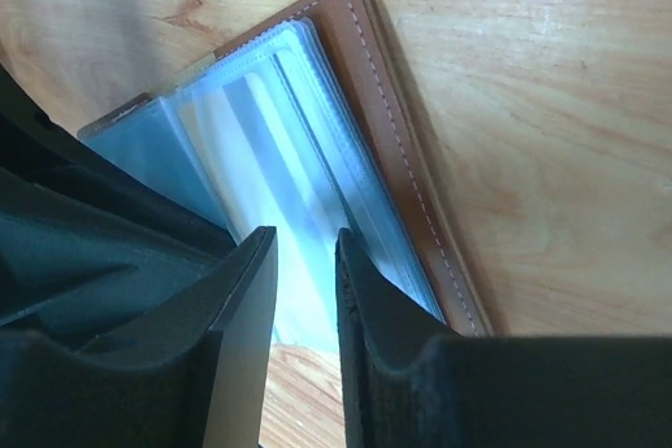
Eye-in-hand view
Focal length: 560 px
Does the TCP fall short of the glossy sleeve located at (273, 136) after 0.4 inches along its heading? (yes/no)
Yes
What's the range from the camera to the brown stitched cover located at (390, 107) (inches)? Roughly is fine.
5 inches
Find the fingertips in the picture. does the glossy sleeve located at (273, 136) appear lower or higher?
Higher
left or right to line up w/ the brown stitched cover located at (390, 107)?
Right
